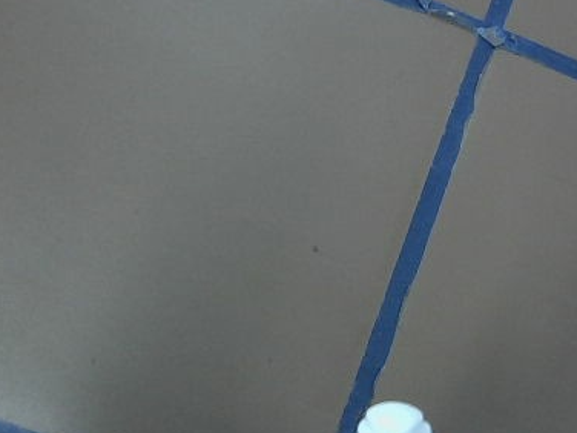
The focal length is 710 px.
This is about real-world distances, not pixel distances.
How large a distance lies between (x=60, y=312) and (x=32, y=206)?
45mm

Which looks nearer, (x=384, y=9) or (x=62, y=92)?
(x=62, y=92)

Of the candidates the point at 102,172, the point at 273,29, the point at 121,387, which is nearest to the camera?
the point at 121,387

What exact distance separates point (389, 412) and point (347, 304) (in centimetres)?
14.6

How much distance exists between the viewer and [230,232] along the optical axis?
0.989 ft

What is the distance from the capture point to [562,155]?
12.71 inches

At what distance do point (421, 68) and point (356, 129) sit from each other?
4.4 centimetres

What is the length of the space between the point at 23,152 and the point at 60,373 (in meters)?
0.09

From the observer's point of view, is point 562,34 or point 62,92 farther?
point 562,34

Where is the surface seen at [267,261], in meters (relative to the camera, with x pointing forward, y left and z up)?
(0.299, 0.009, -0.019)

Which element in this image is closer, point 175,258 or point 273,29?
point 175,258

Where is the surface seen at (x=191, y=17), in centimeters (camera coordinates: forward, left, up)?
(32.4, 4.3, 8.9)

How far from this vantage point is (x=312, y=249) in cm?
30.2

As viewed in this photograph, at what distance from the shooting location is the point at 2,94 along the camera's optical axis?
30.9cm

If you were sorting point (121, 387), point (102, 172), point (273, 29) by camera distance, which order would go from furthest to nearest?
point (273, 29)
point (102, 172)
point (121, 387)

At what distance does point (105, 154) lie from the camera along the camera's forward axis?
30.6cm

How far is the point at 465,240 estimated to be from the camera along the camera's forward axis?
1.013 ft

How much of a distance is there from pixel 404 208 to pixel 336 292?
48mm

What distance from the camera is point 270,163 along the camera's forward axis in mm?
310

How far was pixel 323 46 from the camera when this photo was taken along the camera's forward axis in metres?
0.33

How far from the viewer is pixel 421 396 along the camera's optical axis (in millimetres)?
290

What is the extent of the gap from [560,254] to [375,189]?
8.8 cm

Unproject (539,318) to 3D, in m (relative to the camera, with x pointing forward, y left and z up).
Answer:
(0.303, -0.109, -0.044)
